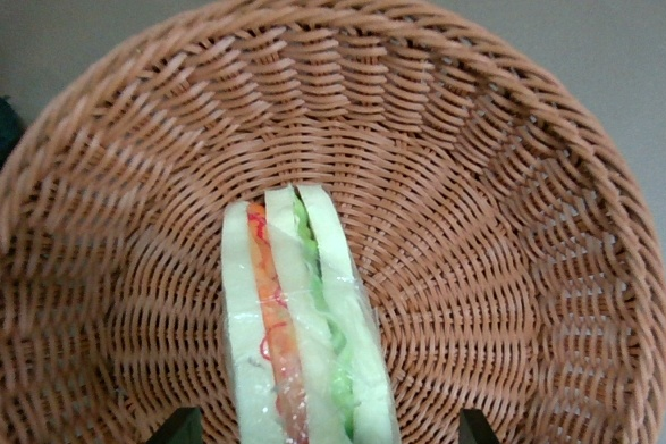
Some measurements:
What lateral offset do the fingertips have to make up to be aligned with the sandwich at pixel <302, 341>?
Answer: 0.3 inches left.
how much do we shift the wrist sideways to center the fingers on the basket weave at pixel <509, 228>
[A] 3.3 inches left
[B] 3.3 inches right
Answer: [B] 3.3 inches right
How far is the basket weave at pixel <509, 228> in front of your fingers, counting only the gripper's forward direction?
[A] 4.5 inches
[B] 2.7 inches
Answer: [B] 2.7 inches
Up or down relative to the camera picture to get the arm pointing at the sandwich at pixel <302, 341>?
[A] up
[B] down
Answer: [A] up
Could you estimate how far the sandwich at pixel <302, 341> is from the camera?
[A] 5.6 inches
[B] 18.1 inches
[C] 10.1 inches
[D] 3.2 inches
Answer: [A] 5.6 inches
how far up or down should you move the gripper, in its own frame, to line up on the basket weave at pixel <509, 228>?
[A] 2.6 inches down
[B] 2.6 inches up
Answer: [B] 2.6 inches up
